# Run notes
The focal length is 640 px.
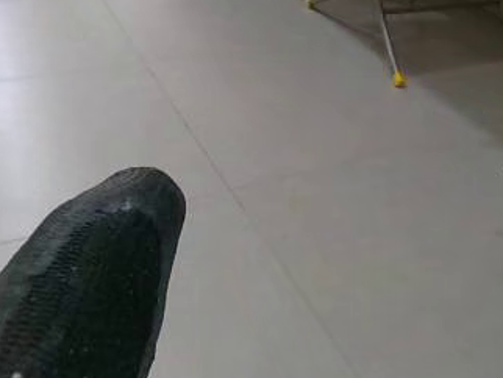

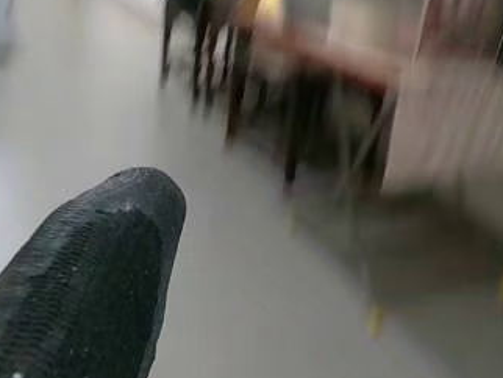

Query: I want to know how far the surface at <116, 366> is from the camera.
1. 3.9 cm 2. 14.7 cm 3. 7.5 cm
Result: 3
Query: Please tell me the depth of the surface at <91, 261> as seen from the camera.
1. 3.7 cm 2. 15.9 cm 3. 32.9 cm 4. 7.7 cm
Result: 4
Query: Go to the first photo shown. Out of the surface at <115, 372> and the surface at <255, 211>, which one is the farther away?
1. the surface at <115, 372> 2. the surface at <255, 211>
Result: 2
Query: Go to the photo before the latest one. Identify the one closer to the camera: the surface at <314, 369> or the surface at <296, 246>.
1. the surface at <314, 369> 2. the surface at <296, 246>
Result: 1
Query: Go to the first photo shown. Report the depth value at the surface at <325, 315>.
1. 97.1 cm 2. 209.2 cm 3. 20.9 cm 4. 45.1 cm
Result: 1
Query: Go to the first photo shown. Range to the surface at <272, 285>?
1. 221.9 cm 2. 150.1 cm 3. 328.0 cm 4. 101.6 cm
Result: 4
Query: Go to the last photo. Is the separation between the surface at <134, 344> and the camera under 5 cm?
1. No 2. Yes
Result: 1
